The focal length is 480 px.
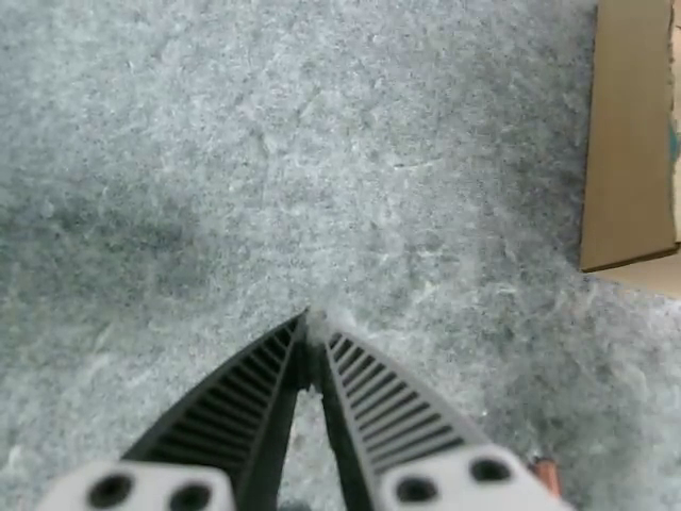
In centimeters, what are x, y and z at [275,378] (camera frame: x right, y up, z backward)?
(-1.5, -2.8, -10.6)

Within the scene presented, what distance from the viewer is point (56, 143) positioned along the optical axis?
0.600 feet

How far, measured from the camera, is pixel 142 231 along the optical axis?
0.596ft

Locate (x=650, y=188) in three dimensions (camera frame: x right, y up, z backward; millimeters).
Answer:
(117, 25, -182)

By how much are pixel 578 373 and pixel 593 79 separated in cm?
14.2

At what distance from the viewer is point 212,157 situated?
19.3 centimetres

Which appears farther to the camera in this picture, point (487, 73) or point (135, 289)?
point (487, 73)

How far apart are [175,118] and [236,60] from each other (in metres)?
0.04

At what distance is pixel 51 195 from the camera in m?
0.18

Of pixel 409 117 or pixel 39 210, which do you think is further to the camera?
pixel 409 117

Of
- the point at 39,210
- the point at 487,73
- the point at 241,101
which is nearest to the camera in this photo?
the point at 39,210

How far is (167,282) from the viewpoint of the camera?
179 millimetres

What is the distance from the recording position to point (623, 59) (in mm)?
216

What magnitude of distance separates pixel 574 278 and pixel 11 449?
22.5cm

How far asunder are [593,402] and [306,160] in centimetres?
15.6

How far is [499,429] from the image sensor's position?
191 mm

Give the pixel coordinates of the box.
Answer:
(632, 137)

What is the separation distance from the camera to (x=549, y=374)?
0.20m
